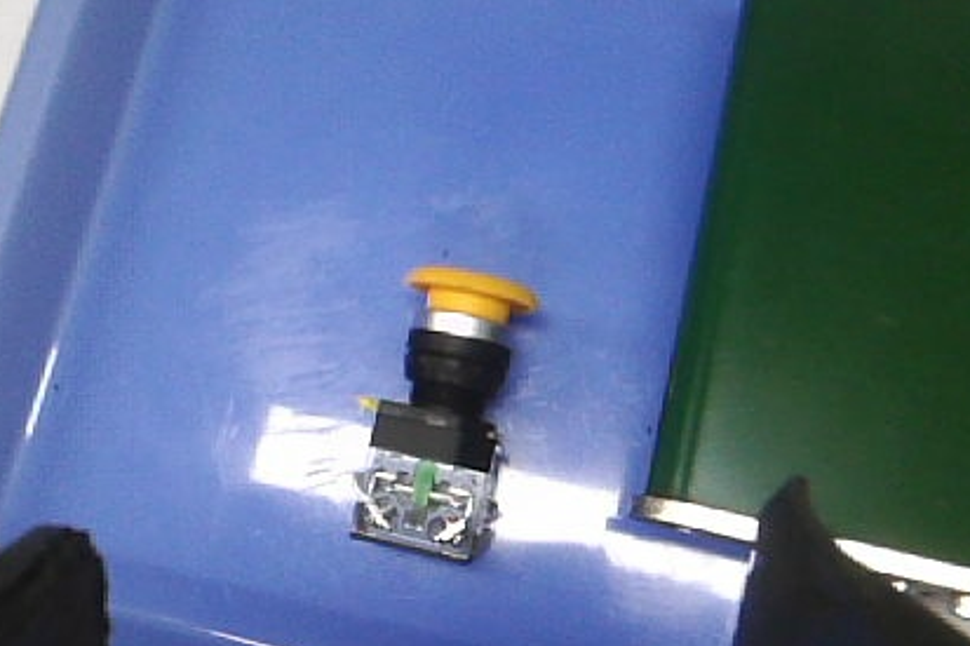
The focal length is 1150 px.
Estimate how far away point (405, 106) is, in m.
0.36
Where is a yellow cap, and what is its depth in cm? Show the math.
Pixel: (463, 292)
Edges: (407, 280), (535, 307)
Apparent size = sqrt((535 - 407)^2 + (307 - 280)^2) = 131 px
Real size ≈ 3.6 cm
Depth = focal length * real size / apparent size = 1150 * 3.6 / 131 = 31.6 cm
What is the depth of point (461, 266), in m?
0.35
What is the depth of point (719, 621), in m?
0.32
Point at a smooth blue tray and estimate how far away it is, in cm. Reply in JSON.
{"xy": [348, 57], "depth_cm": 36.6}
